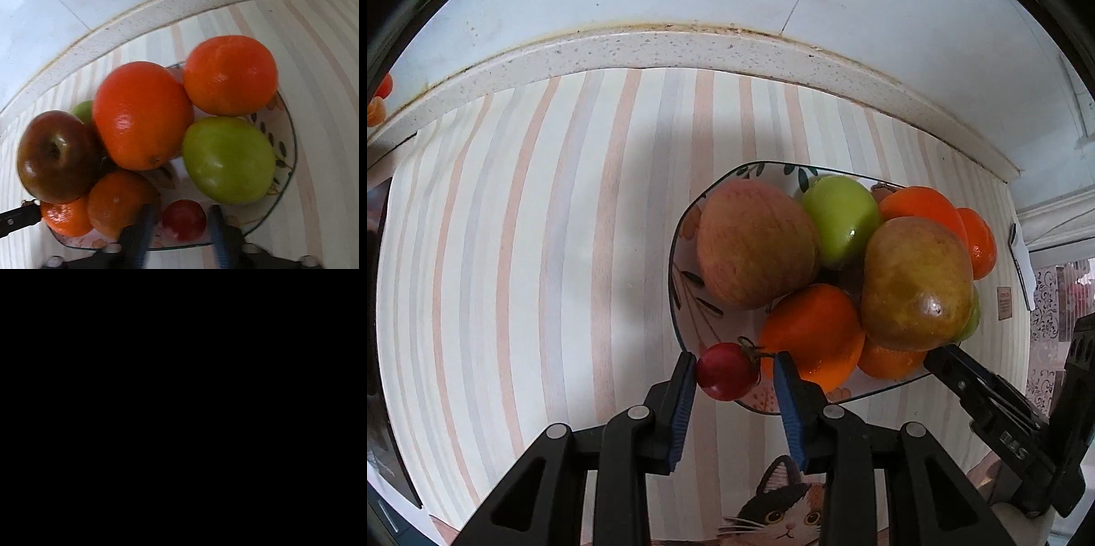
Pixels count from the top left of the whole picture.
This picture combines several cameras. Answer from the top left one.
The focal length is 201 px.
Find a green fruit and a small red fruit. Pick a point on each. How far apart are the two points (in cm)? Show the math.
Green fruit: at (227, 159), depth ≈ 10.5 cm
Small red fruit: at (184, 219), depth ≈ 10.8 cm
Difference across the image ≈ 4.0 cm
Depth difference = 10.8 - 10.5 = 0.3 cm
Distance = √(difference across the image² + depth difference²) = √(4.0² + 0.3²) = 4.0 cm
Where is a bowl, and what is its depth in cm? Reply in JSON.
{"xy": [287, 179], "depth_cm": 11.7}
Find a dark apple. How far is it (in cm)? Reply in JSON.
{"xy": [57, 156], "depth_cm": 10.3}
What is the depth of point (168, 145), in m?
0.126
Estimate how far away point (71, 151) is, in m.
0.107
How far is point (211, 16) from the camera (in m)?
0.216
